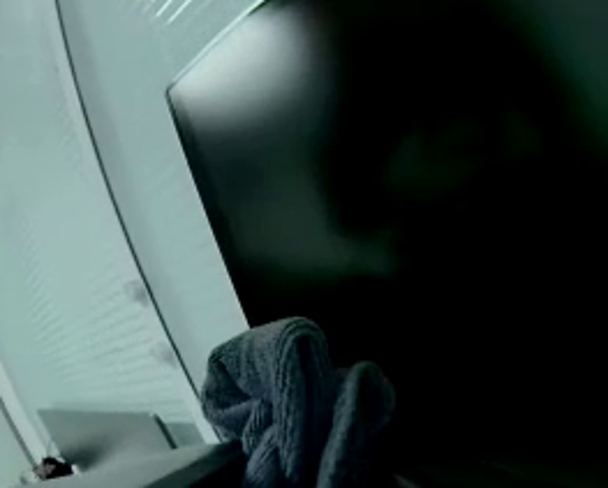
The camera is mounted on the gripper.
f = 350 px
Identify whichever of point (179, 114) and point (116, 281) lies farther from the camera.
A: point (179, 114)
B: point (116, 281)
B
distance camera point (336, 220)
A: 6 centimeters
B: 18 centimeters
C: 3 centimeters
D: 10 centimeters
D
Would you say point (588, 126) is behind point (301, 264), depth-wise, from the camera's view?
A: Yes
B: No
B
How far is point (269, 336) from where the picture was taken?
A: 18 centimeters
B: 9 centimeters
B
